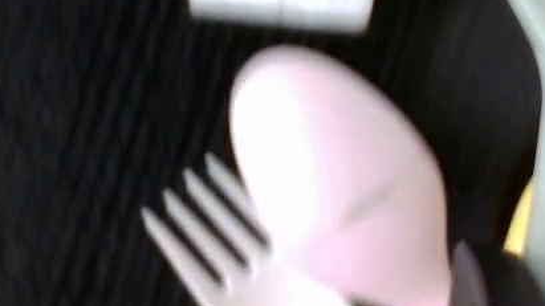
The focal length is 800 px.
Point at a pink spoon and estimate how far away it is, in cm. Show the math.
Location: (341, 175)
Edge pixels: (302, 269), (414, 129)
Apparent size = √((414 − 302)² + (269 − 129)²) = 179 px
True size ≈ 3.6 cm
Depth = focal length × true size / apparent size = 800 × 3.6 / 179 = 16.1 cm
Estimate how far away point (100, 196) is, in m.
0.176
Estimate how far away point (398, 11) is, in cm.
16.9
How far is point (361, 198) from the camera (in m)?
0.157
